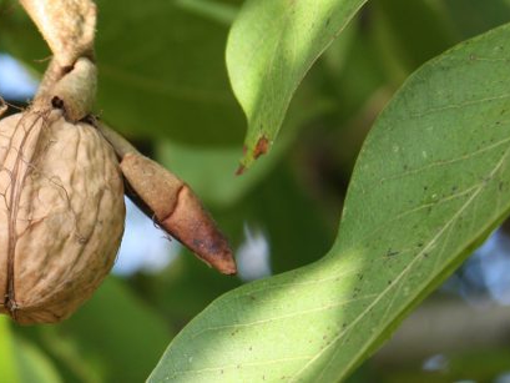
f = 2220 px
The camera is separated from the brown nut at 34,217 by 0.403 m.
